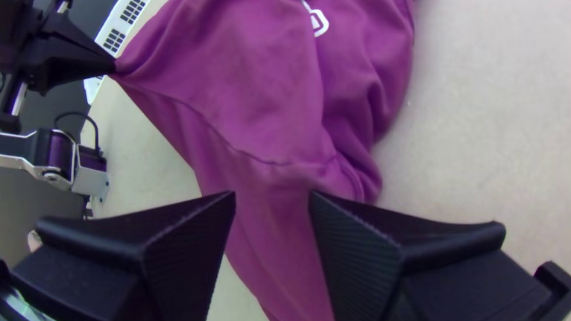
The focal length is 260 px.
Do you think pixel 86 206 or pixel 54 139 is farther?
pixel 86 206

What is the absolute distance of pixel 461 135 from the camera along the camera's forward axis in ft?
0.422

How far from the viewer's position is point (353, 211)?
0.072m

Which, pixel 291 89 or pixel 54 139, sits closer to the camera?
pixel 291 89

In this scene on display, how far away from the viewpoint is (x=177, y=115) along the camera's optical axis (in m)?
0.178

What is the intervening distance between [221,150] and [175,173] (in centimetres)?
13.5

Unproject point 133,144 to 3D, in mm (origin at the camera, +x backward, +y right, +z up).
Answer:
(-321, -217, 18)

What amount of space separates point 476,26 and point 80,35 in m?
0.329

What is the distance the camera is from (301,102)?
0.397 ft

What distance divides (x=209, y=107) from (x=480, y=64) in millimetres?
182

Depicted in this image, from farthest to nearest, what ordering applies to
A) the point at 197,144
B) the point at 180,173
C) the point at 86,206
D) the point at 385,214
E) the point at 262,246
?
the point at 86,206 → the point at 180,173 → the point at 197,144 → the point at 262,246 → the point at 385,214

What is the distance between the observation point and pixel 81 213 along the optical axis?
1.201ft

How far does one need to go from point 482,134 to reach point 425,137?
0.039m

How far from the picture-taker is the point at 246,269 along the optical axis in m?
0.151

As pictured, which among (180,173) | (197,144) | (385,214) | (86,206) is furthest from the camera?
(86,206)

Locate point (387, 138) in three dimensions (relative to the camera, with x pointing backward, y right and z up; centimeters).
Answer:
(-15.4, 6.5, 1.3)

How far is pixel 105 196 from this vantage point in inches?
13.82

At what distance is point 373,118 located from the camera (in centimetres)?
13.8

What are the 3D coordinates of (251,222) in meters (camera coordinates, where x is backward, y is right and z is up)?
(-0.137, -0.018, -0.034)

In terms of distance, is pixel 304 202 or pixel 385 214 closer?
pixel 385 214

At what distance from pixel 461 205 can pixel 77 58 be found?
0.995 ft

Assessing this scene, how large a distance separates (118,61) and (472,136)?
286 mm

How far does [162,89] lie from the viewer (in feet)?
0.593
